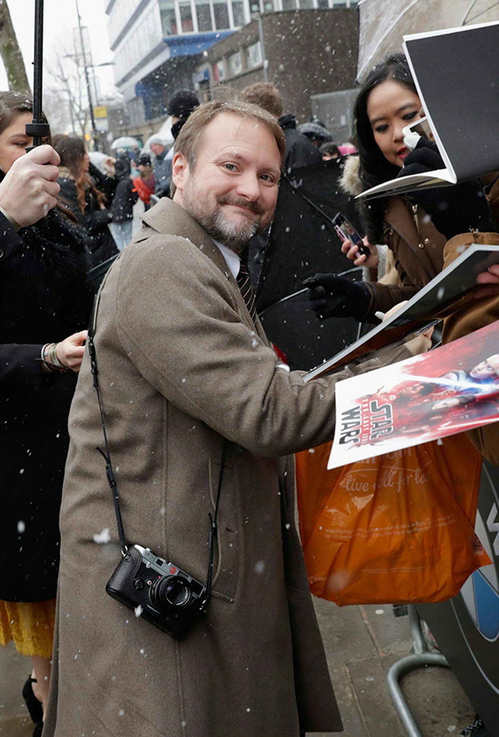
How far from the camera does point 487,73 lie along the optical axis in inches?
56.0

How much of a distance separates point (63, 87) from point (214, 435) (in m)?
41.9

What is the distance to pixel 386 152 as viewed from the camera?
2.67 meters

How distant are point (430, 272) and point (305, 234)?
2.27m

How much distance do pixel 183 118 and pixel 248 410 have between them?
15.5 ft

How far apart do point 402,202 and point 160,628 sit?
64.5 inches

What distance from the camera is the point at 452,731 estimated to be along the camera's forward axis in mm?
2760

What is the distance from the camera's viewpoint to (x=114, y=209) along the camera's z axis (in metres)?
9.62

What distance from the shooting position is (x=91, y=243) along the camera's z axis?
3373mm

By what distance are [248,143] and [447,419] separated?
1.01 meters

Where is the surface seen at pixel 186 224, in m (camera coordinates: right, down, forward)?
(-0.15, -0.35, 1.80)

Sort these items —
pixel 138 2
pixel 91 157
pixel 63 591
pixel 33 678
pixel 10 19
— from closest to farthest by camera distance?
1. pixel 63 591
2. pixel 33 678
3. pixel 10 19
4. pixel 91 157
5. pixel 138 2

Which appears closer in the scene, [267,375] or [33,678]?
[267,375]

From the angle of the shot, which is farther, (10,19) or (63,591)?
(10,19)

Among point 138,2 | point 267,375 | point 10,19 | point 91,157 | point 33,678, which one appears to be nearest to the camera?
point 267,375

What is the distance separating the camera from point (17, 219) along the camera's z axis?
2176 mm

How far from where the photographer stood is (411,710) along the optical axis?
2865 millimetres

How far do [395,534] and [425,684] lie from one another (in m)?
1.62

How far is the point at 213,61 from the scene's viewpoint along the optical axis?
40.8m

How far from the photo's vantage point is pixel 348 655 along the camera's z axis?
3.34 meters

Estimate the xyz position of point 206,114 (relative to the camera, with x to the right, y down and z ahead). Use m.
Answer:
(-0.11, -0.65, 1.91)

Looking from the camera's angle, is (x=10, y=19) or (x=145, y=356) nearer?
(x=145, y=356)

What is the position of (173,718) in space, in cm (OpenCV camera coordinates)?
(-17, 78, 166)
